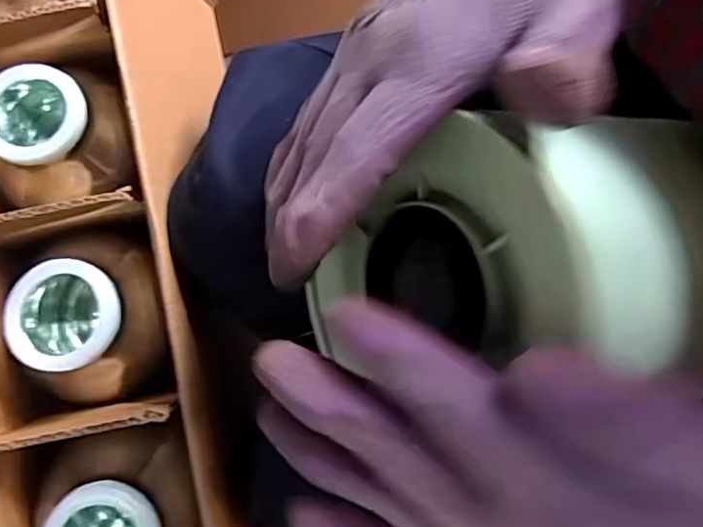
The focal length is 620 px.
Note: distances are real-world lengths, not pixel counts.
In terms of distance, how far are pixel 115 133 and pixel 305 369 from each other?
251mm

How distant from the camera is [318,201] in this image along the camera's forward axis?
0.201m

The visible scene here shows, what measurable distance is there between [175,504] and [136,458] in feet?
0.113

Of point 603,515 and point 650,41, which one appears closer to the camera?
point 603,515

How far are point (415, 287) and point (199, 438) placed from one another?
0.530ft

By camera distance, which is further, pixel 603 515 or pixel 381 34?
pixel 381 34

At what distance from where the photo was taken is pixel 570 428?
168 mm

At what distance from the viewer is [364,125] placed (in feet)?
0.652

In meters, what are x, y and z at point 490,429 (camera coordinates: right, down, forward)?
(0.035, 0.043, 0.180)

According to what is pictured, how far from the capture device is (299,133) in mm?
242

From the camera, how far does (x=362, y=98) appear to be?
20.5cm

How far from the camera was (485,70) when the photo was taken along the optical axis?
191 mm

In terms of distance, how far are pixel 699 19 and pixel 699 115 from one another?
1.49 inches

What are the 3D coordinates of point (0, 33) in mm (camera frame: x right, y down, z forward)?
(-203, -132, 323)

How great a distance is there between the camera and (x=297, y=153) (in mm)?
236

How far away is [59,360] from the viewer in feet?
1.033

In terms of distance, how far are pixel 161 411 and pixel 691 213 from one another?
9.60 inches

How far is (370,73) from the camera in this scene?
0.204 m

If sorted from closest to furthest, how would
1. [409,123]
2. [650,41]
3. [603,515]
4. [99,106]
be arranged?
1. [603,515]
2. [409,123]
3. [650,41]
4. [99,106]

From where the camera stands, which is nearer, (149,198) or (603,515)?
(603,515)

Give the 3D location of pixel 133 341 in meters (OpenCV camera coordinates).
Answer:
(-0.127, 0.045, 0.355)

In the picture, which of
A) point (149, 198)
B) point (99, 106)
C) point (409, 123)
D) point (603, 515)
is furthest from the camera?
point (99, 106)

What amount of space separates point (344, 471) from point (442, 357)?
0.051m
